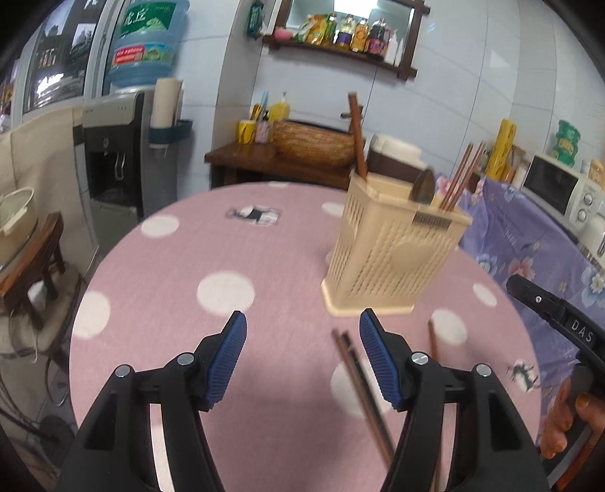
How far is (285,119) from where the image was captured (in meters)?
0.93

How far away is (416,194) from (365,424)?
0.836 feet

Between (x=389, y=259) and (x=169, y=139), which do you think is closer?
(x=389, y=259)

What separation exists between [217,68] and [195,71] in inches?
3.91

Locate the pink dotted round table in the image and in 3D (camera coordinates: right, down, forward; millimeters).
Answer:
(181,287), at (-149, 41, 255)

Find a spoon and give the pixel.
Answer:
(423, 187)

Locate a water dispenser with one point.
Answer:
(125, 151)

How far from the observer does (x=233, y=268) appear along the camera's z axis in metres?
0.30

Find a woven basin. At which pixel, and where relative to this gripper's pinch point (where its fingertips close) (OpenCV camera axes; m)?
[313, 145], offset (0.036, -0.405, 0.606)

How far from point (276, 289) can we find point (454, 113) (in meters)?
1.33

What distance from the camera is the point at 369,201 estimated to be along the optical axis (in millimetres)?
189

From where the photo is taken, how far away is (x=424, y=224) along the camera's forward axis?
0.667 ft

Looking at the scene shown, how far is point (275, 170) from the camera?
76.4 centimetres

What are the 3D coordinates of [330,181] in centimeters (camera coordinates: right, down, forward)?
(9.4, -24.6, 76.1)

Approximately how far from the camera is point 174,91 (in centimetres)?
49.8

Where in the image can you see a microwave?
(556, 189)

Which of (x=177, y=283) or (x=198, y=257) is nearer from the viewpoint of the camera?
(x=177, y=283)

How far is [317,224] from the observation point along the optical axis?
45.2cm

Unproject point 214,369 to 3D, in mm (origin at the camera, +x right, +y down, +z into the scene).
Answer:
(-32, 41, 71)

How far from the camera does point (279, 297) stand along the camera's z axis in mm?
280

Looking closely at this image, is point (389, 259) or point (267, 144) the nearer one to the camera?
point (389, 259)

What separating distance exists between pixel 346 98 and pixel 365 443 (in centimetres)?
125.8

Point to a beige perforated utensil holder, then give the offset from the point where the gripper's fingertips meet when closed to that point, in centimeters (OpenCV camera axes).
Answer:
(393,246), offset (8.9, -4.2, 8.5)
